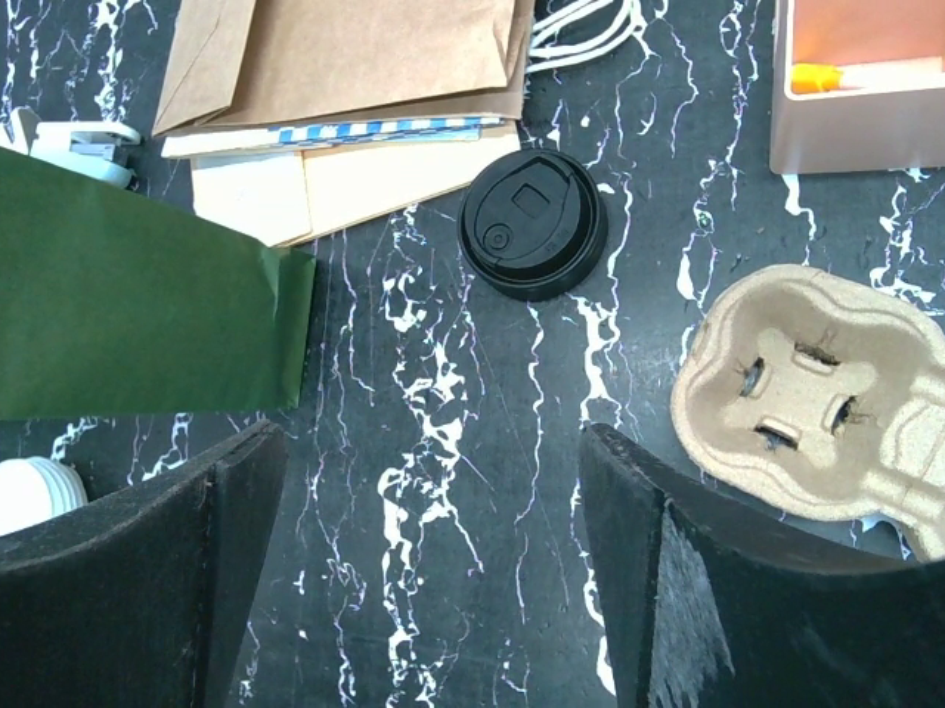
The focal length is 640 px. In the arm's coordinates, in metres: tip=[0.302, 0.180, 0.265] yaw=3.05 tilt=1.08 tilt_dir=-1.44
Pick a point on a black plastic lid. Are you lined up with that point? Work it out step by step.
Black plastic lid: pixel (530, 213)
Spot straight below the gripper: (610, 452)
Offset right in the image ≈ -0.032 m
Offset up in the image ≈ 0.140 m
Image right, in the arm's axes = (cos(yaw), sin(yaw)) = (cos(3.05), sin(3.05)) = (-0.996, 0.091)
Image up, in the arm's axes = (-sin(yaw), cos(yaw)) = (-0.091, -0.996)
Move = offset right · image right + offset up · image up = -0.032 · (-0.996, 0.091) + 0.140 · (-0.091, -0.996) = (0.019, -0.142) m
Target = tip + move = (0.302, 0.180) + (0.019, -0.142) = (0.321, 0.038) m
Distance to move = √(0.019² + (-0.142)²) = 0.143 m
Lined up (within 0.02 m)? 0.143 ≥ 0.02, so no
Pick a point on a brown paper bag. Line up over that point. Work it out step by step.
Brown paper bag: pixel (278, 59)
Spot straight below the gripper: (610, 452)
Offset right in the image ≈ -0.214 m
Offset up in the image ≈ 0.285 m
Image right, in the arm's axes = (cos(yaw), sin(yaw)) = (cos(3.05), sin(3.05)) = (-0.996, 0.091)
Image up, in the arm's axes = (-sin(yaw), cos(yaw)) = (-0.091, -0.996)
Move = offset right · image right + offset up · image up = -0.214 · (-0.996, 0.091) + 0.285 · (-0.091, -0.996) = (0.187, -0.303) m
Target = tip + move = (0.302, 0.180) + (0.187, -0.303) = (0.489, -0.123) m
Distance to move = √(0.187² + (-0.303)²) = 0.356 m
Already lined up (within 0.02 m)? 0.356 ≥ 0.02, so no
